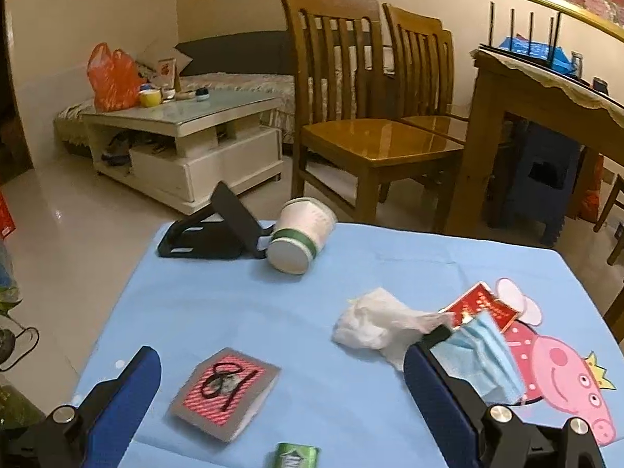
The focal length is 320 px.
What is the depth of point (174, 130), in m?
1.085
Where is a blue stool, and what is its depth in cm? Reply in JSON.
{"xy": [539, 194], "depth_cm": 110.0}
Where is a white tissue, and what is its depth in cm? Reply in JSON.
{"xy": [377, 321], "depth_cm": 28.8}
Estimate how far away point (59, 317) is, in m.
0.933
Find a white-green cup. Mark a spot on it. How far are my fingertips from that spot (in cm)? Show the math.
Where the fingertips would meet: pixel (279, 344), depth ≈ 13.1 cm
White-green cup: pixel (305, 223), depth ≈ 35.8 cm
Forward = object depth - fingertip depth = 35.8 - 13.1 = 22.7 cm
Right of the fingertips ≈ 2.9 cm
Down from the fingertips ≈ -7.8 cm
Straight-line distance = √(forward² + right² + down²) = √(22.7² + 2.9² + (-7.8)²) = 24.2 cm
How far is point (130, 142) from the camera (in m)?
1.586
